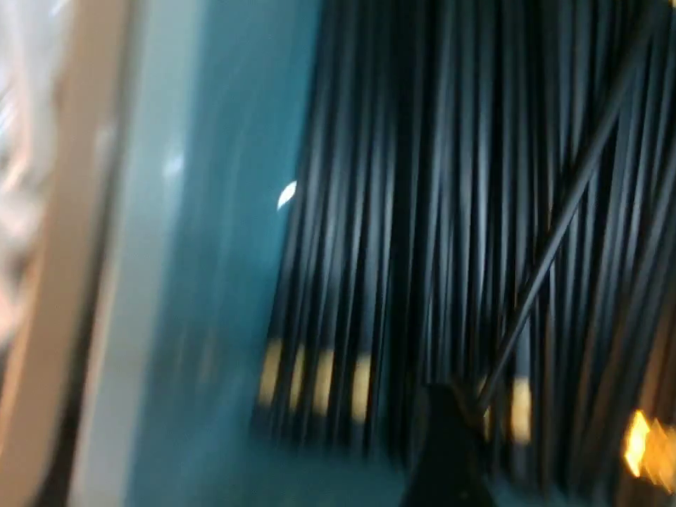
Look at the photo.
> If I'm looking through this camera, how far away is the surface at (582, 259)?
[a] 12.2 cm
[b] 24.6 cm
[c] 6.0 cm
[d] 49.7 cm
b
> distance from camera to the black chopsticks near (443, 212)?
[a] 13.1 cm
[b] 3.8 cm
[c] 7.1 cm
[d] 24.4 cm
d
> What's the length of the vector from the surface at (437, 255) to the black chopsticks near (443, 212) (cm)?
1.7 cm
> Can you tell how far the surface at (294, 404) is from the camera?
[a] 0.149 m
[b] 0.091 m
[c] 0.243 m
c
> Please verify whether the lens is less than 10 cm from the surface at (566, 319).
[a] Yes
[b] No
b
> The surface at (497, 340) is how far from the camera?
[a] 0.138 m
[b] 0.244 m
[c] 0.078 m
b
